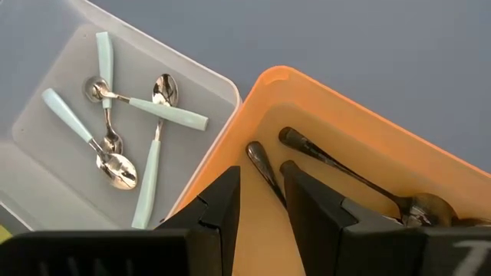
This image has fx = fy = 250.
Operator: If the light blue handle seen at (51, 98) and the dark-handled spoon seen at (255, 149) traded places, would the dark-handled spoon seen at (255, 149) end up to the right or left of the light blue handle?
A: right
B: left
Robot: B
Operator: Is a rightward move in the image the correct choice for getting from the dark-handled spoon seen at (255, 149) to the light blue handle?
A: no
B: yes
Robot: A
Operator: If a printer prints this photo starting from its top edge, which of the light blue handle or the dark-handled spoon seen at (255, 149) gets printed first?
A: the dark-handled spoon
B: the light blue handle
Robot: B
